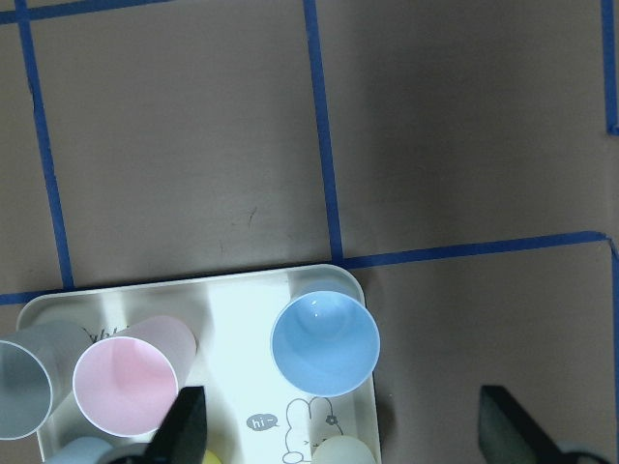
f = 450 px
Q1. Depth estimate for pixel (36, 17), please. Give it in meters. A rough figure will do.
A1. About 0.37 m.

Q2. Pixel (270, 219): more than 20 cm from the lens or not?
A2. yes

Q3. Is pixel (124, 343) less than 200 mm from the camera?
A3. no

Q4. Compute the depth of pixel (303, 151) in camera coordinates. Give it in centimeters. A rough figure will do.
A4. Close to 38 cm.

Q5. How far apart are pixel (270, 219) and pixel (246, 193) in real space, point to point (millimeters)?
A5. 31 mm

